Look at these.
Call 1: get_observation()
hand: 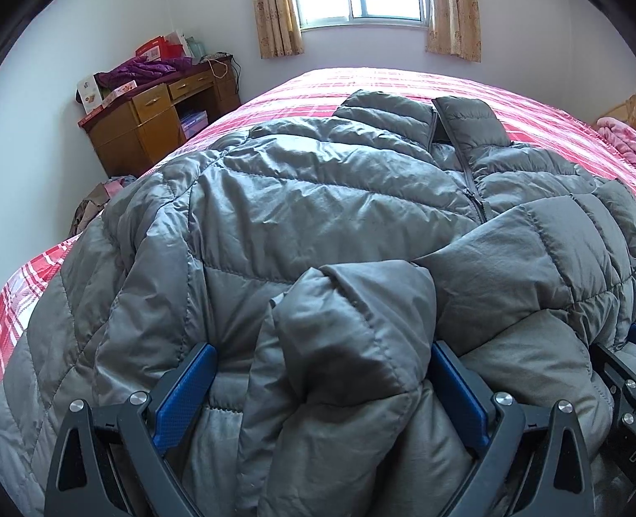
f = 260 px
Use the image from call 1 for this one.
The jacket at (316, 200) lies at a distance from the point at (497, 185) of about 13 cm.
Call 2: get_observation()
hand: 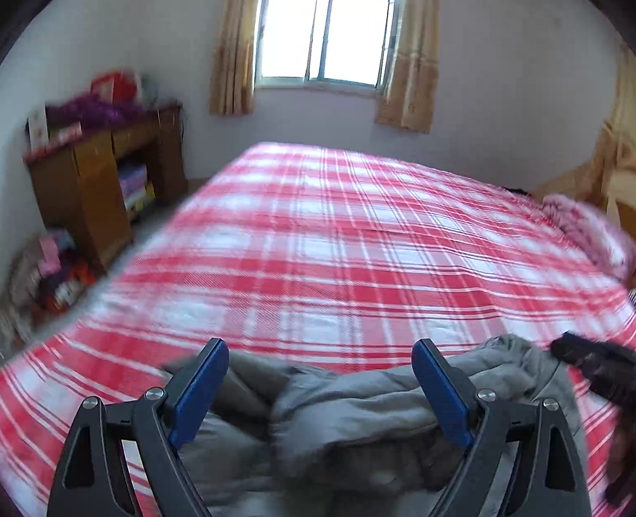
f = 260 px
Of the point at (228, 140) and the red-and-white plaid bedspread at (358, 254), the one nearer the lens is the red-and-white plaid bedspread at (358, 254).
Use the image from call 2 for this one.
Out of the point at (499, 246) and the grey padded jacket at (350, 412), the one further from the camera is the point at (499, 246).
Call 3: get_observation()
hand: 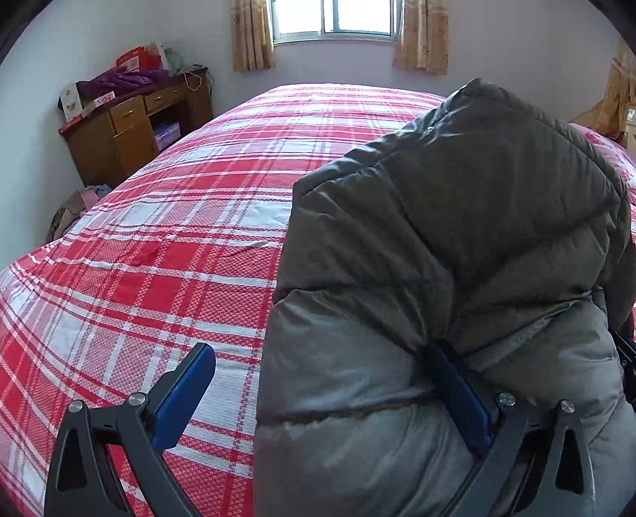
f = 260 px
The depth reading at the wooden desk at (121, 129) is 85 cm.
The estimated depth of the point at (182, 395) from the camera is 7 cm.
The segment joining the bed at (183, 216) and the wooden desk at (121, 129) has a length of 120 cm.
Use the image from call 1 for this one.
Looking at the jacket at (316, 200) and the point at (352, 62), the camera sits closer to the jacket at (316, 200).
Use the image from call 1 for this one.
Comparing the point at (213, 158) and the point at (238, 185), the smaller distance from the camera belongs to the point at (238, 185).
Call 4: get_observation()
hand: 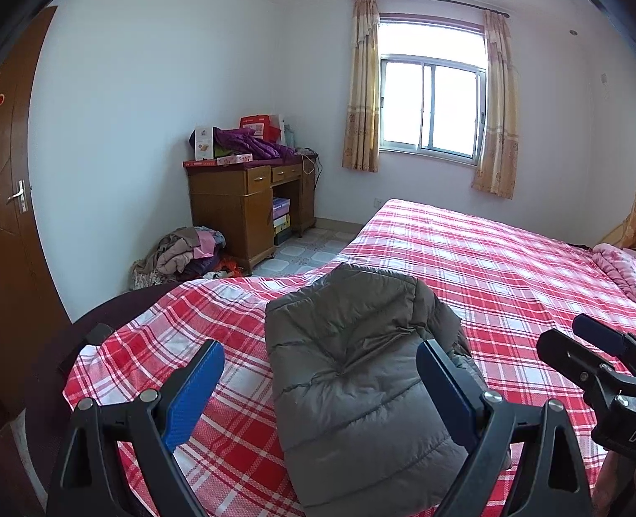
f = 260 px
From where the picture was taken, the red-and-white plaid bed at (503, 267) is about 63 cm away.
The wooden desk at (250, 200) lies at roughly 142 cm from the camera.
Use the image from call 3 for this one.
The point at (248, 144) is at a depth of 32 cm.
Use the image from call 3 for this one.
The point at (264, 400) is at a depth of 8 cm.
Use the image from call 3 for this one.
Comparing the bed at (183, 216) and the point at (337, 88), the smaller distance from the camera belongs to the bed at (183, 216).
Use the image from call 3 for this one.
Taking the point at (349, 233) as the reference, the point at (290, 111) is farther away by 37 cm.
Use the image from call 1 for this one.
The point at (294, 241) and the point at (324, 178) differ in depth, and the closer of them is the point at (294, 241).
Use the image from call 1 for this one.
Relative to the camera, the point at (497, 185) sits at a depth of 14 cm.
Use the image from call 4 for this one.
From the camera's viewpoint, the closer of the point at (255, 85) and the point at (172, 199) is the point at (172, 199).
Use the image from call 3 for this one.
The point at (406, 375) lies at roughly 9 cm from the camera.
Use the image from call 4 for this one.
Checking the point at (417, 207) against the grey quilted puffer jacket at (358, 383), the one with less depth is the grey quilted puffer jacket at (358, 383).
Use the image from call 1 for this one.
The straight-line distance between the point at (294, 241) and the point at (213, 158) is 9 cm.
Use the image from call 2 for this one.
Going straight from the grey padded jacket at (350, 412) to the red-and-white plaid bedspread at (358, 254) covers 26 cm.
